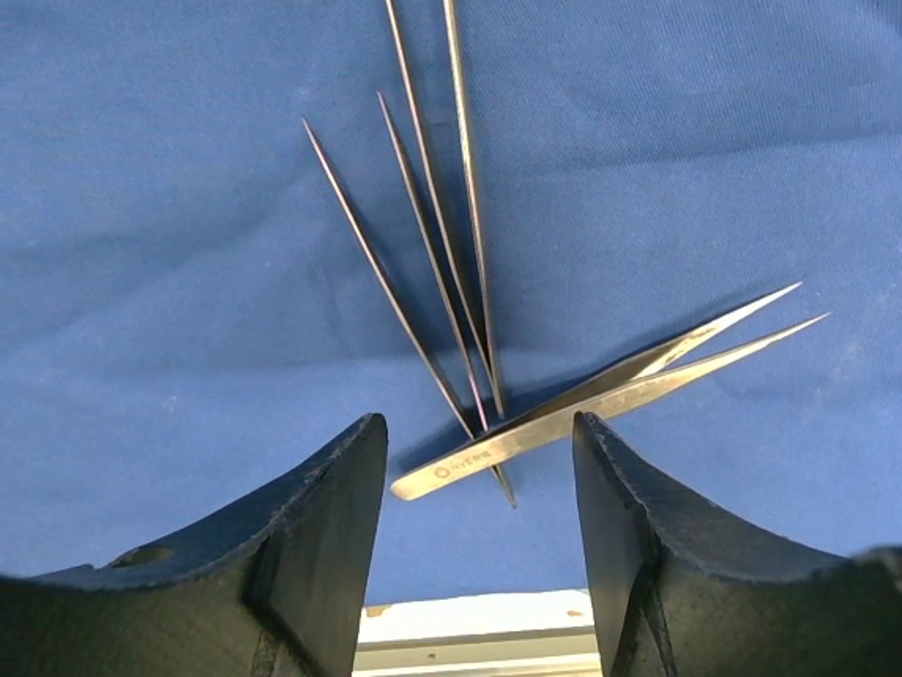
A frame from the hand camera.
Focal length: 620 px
Centering the tool tip on the cloth at (719, 120) calls for a sideways translation of 2.2 inches to the right.
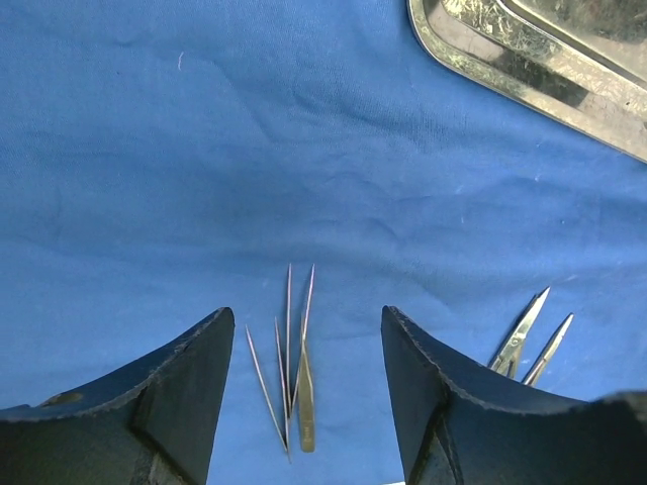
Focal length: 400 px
Centering the tool tip on the cloth at (194, 147) calls for a sideways translation of 2.0 inches to the left.
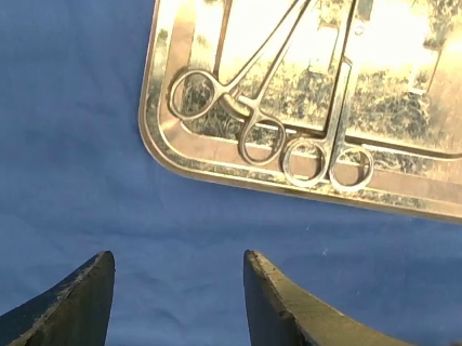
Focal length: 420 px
Centering the tool tip on the tray at (418, 39) calls for a sideways translation of 5.0 inches to the right.
